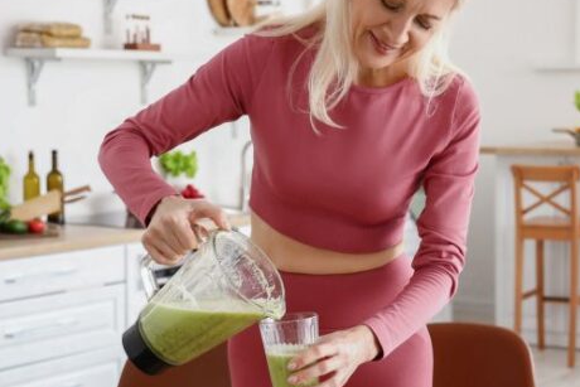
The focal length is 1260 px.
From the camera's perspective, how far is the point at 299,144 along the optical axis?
1853mm

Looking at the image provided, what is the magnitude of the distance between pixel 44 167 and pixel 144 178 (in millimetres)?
3201

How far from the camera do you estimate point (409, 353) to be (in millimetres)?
1848

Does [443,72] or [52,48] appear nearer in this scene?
[443,72]

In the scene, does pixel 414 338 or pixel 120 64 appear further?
pixel 120 64

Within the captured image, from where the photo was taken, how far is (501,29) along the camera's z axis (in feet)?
22.7

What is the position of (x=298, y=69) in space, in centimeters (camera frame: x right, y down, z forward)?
(1, -19, 189)

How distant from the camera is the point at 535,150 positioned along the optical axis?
19.1 ft

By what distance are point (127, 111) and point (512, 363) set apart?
11.3 feet

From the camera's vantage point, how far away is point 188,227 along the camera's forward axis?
151 centimetres

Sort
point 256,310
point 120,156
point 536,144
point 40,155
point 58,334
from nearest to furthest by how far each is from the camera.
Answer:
1. point 256,310
2. point 120,156
3. point 58,334
4. point 40,155
5. point 536,144

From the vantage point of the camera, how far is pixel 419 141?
1870 mm

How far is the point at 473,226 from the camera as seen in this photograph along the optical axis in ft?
23.2

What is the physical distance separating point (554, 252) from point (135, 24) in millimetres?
2289

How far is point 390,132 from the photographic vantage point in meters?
1.86

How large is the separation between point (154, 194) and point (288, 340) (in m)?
0.35

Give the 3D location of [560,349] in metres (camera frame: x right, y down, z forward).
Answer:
(1.30, 0.75, 5.99)

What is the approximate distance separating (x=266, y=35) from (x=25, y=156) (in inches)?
118

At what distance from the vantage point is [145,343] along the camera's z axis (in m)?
1.49

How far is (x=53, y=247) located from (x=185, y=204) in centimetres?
255

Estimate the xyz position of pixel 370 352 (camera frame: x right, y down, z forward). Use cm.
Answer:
(10, 21, 162)

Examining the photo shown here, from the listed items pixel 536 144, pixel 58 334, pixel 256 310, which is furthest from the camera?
pixel 536 144

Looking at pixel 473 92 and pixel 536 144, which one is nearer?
pixel 473 92
